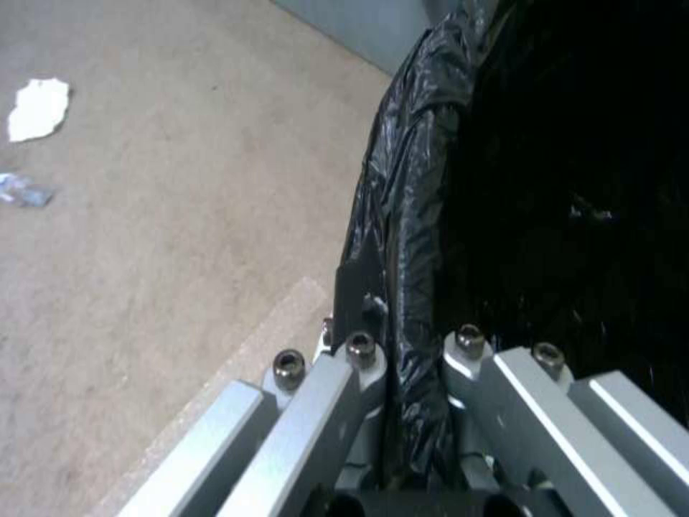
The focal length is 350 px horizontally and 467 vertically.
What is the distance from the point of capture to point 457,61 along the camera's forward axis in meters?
0.135

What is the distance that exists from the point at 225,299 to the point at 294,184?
175mm

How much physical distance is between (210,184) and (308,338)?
28.9 centimetres

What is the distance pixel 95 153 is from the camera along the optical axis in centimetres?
66.9

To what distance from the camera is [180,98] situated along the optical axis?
0.714 meters

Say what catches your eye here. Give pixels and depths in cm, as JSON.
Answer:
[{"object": "crumpled white tissue", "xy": [40, 108], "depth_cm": 74.5}]

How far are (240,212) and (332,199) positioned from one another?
0.484 ft

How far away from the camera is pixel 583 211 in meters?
0.223

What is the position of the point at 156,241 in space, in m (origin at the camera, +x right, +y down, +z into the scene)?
(-0.296, -0.025, 0.548)

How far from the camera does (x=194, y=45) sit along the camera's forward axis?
805 millimetres

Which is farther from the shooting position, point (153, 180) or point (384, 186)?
point (153, 180)

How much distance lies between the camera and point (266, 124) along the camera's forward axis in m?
0.642

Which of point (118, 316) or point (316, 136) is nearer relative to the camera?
point (118, 316)

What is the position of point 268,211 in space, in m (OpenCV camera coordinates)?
(-0.117, -0.060, 0.545)

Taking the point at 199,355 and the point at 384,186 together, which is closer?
the point at 384,186

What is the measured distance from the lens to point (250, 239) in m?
0.524

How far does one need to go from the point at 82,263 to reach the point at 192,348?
0.248m

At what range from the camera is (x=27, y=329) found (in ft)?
1.648
